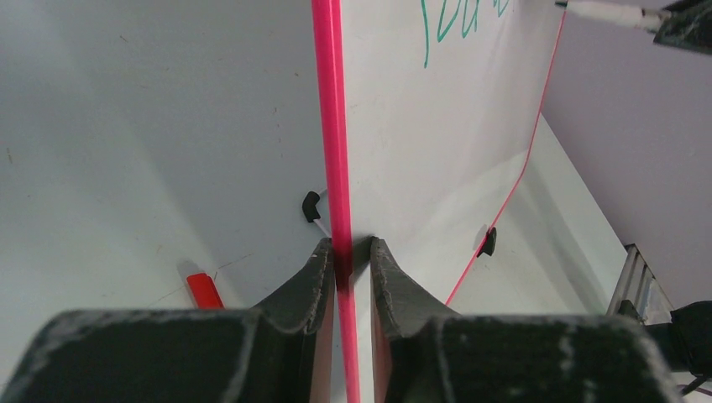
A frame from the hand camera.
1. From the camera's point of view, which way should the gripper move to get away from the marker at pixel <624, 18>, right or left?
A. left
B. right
A.
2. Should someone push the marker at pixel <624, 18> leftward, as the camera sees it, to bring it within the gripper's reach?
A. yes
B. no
A.
